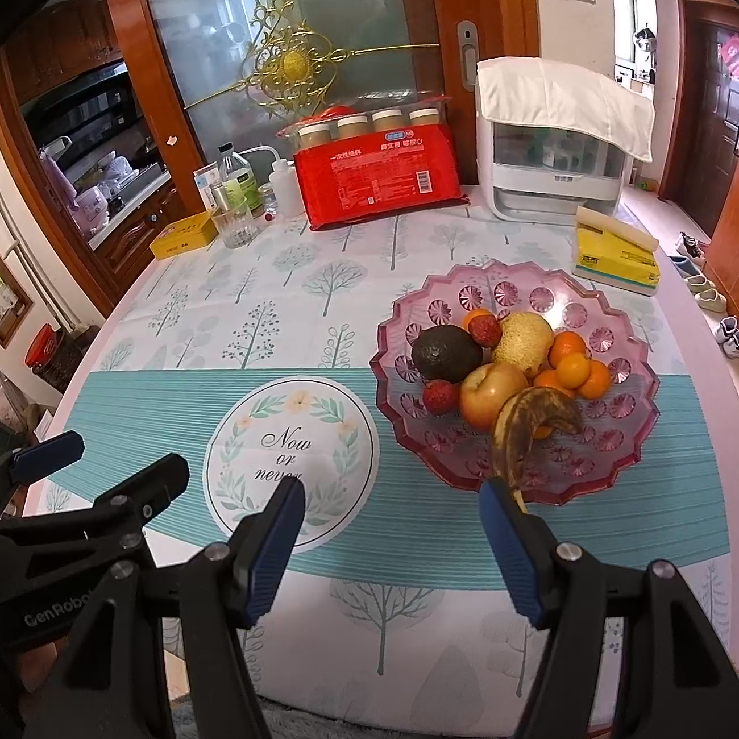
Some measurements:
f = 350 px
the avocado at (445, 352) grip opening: 58 millimeters
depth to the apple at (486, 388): 285 millimeters
